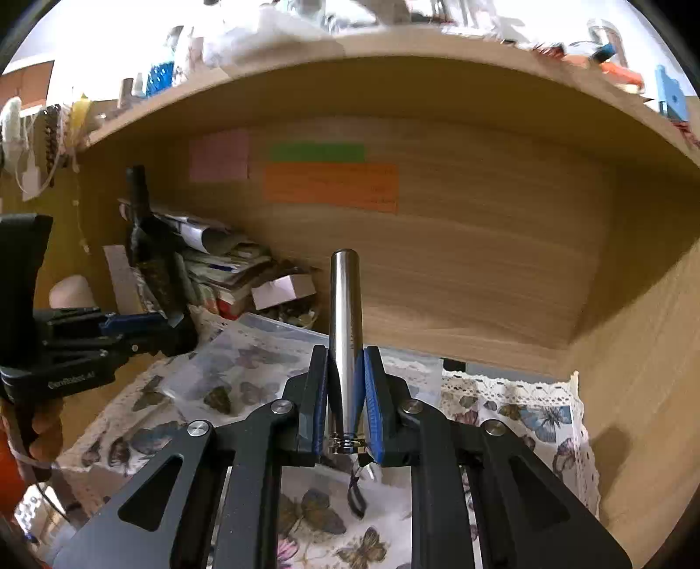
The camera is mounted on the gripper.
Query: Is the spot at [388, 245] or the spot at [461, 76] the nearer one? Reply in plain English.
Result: The spot at [461, 76] is nearer.
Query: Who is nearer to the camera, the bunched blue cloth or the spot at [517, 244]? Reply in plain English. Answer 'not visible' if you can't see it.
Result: not visible
